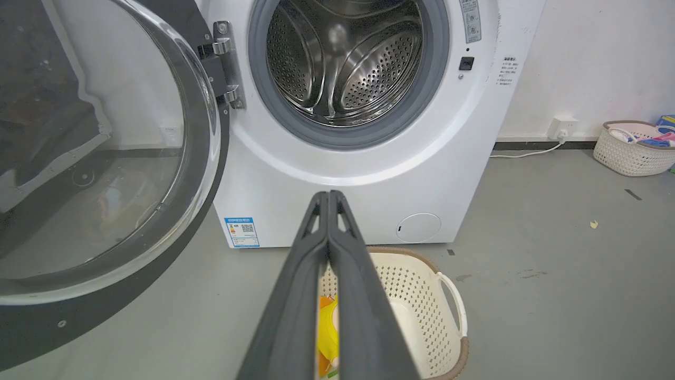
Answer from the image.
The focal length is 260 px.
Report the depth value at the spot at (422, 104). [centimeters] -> 48.3
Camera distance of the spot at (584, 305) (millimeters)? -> 572
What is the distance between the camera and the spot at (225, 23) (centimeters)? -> 39.7
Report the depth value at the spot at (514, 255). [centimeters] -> 69.6
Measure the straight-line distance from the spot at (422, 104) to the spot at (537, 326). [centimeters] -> 54.6
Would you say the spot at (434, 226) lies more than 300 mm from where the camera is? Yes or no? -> Yes
